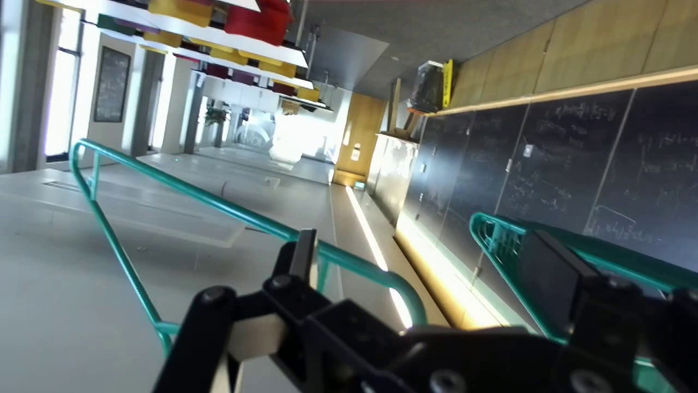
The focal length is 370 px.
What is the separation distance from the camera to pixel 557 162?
2.53m

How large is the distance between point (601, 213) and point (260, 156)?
7349mm

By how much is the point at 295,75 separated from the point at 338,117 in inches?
145.27

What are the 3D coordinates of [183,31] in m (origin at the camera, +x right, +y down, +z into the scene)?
(-1.491, -1.531, 3.483)

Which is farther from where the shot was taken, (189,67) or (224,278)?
(189,67)

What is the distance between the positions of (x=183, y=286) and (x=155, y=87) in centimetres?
588.5

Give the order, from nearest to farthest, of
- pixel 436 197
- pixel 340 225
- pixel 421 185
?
pixel 436 197 → pixel 421 185 → pixel 340 225

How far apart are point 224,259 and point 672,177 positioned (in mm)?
3633

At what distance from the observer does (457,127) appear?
4.54 meters

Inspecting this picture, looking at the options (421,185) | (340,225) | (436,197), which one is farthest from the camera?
(340,225)

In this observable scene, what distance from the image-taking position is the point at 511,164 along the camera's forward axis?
10.253 ft

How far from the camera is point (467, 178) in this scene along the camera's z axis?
3.94 m

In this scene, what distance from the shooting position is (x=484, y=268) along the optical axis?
3.15 metres

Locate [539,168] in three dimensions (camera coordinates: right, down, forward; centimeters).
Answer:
(142.7, -20.2, 272.4)

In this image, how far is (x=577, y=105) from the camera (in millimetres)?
2457

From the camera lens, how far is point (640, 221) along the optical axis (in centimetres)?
181.5

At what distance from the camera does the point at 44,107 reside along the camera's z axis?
4802 millimetres

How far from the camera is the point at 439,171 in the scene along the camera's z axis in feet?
15.77

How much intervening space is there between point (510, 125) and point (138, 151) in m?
7.02

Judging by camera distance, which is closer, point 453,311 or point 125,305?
point 125,305

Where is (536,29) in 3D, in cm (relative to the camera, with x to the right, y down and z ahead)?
(167.4, -144.3, 323.1)

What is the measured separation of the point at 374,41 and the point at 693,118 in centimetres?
388.5

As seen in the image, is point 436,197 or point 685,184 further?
point 436,197
